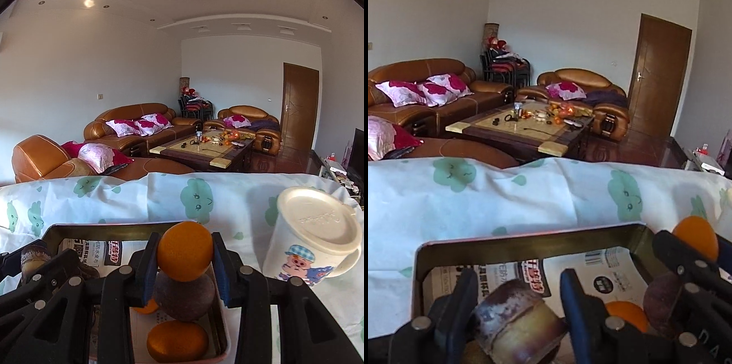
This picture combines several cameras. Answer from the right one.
Looking at this photo, what's the depth of the metal tray @ (526, 238), in m? Digits only. -> 0.18
Looking at this photo, what's the depth of the point at (539, 257), in m? Digits only. -> 0.20
Looking at this photo, what's the depth of the point at (503, 62), in m? Digits only. -> 3.55
